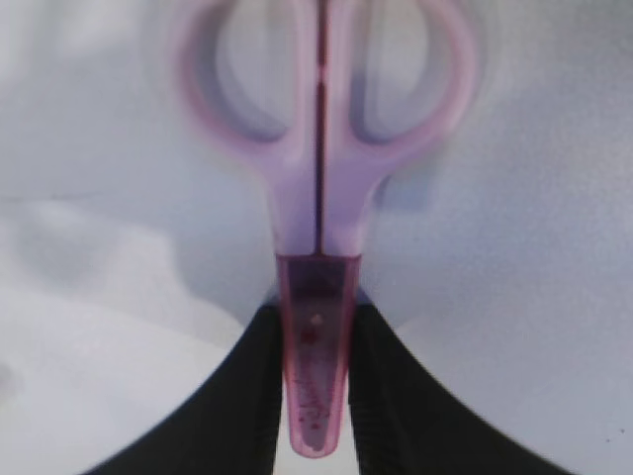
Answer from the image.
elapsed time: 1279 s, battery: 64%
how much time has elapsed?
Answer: 1279 seconds have elapsed.
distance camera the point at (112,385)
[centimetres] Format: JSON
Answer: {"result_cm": 13.4}
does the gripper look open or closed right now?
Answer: closed, or nearly so
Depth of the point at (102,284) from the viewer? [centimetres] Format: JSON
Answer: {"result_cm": 11.5}
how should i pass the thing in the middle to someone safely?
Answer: closed, with the handles towards them
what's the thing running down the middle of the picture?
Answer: a pair of pink scissors
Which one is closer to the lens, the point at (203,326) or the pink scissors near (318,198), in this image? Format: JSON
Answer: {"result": "pink scissors near (318,198)"}
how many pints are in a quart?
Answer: two pints
